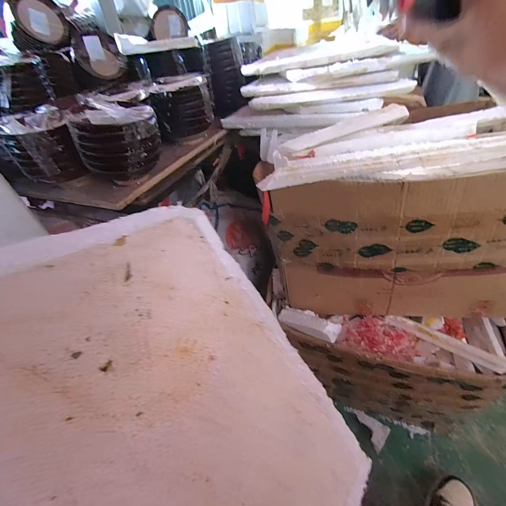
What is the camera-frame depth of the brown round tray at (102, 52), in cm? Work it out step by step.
Edges: (74, 58), (126, 58)
Physical size across the line of sight ≈ 17.5 cm
Apparent size = 126 − 74 = 52 px
Focal length ≈ 260 px
Distance = focal length × physical size / apparent size = 260 × 17.5 / 52 = 87.5 cm
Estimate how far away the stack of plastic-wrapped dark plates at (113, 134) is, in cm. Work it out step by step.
Edges: (72, 139), (161, 139)
Physical size across the line of sight ≈ 18.6 cm
Apparent size = 161 − 72 = 89 px
Distance = focal length × physical size / apparent size = 260 × 18.6 / 89 = 54.3 cm
